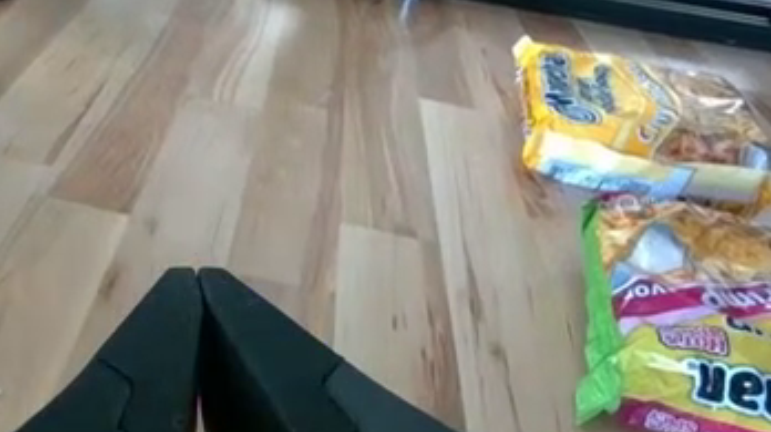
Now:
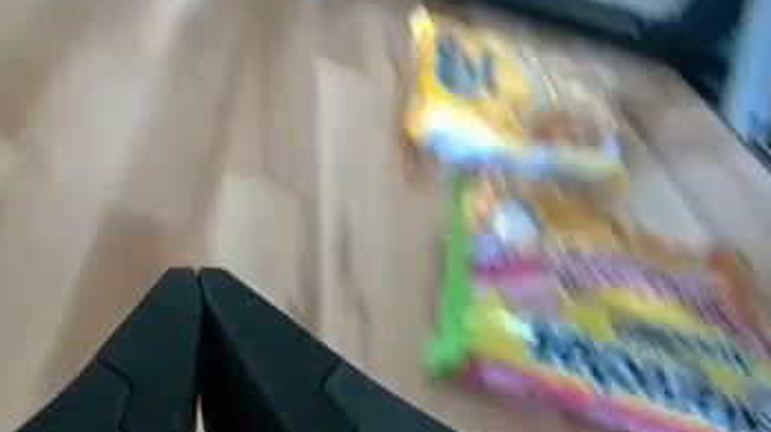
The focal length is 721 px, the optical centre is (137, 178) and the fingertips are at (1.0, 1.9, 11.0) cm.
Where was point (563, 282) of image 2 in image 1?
[722, 311]
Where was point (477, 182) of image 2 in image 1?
[608, 210]
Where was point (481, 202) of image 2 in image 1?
[616, 231]
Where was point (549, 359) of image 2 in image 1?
[715, 395]
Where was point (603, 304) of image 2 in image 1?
out of view
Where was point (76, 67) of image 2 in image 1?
[177, 130]
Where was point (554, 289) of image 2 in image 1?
[713, 319]
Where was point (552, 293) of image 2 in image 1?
[711, 324]
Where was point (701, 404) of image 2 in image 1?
out of view
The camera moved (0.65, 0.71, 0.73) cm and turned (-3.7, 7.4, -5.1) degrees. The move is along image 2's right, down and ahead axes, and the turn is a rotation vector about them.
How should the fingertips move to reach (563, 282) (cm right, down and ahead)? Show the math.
Same point in image 1: (722, 311)
Lens distortion: small, but the shift is too small to rely on once the turn is undone
Depth ≈ 26.0 cm
Right of the camera = (x - centre x) * depth / focal length = (563 - 137) * 26.0 / 721 = 15.4 cm
Down from the camera = (y - centre y) * depth / focal length = (282 - 178) * 26.0 / 721 = 3.8 cm
Offset = (right, down, depth) - fingertips = (15.4, 3.8, 26.0) - (1.0, 1.9, 11.0) = (14.4, 1.9, 15.0) cm
If I closed now, would that point be between the fingertips? no
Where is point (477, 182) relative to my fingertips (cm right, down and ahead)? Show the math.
Same point in image 1: (608, 210)
Lens distortion: small
Without the rotation = (608, 210) rotated by (3.7, -7.4, 5.1) degrees = (482, 198)
Shift in y = 198 - 182 = 16 px
Pixels from centre = 198 - 178 = 20 px
Depth = (focal length * move down - pixels from centre * move ahead) / shift = (721 * 0.71 - 20 * 0.73) / 16 = (511.91 - 14.6) / 16 = 497.31 / 16 = 31.1 cm
Right of the camera = (x - centre x) * depth / focal length = (477 - 137) * 31.1 / 721 = 14.7 cm
Down from the camera = (y - centre y) * depth / focal length = (182 - 178) * 31.1 / 721 = 0.2 cm
Offset = (right, down, depth) - fingertips = (14.7, 0.2, 31.1) - (1.0, 1.9, 11.0) = (13.7, -1.7, 20.1) cm
If I closed now, would that point be between the fingertips? no
